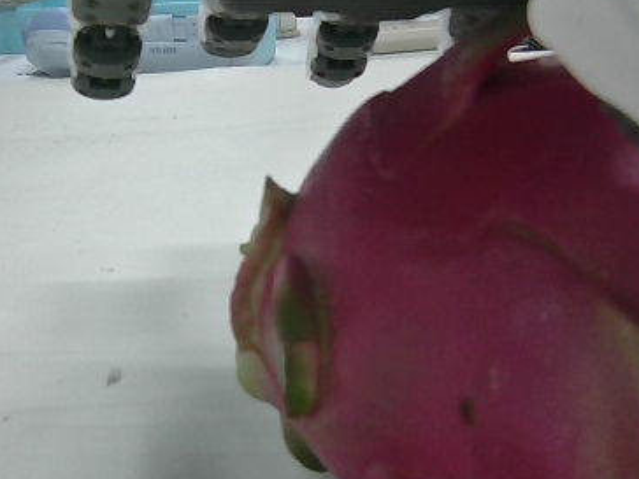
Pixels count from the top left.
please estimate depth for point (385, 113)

15 centimetres.

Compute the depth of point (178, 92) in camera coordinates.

54 centimetres.

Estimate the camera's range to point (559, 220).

13 centimetres.

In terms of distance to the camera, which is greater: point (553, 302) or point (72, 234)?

Point (72, 234).

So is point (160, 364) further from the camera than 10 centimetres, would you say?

Yes.

